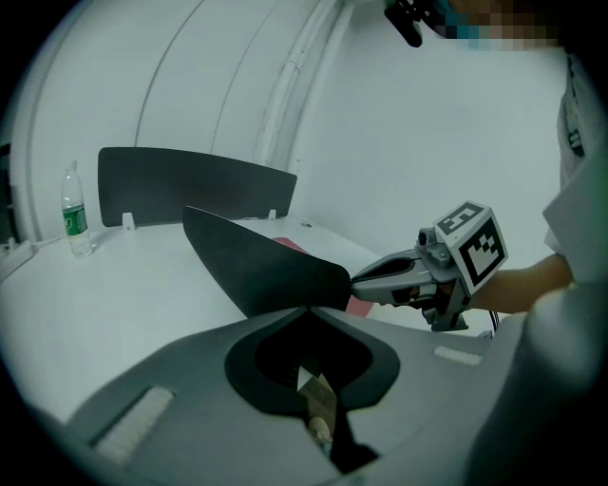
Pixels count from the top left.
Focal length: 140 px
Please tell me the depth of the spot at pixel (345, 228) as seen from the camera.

Roughly 80.5 centimetres

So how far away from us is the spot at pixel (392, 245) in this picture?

Roughly 66.6 centimetres

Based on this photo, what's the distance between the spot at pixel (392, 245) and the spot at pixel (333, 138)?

Roughly 69.8 centimetres

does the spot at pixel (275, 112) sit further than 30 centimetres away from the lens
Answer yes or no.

Yes

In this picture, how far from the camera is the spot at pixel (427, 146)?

Roughly 48.0 centimetres

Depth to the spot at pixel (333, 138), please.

Roughly 73.8 centimetres

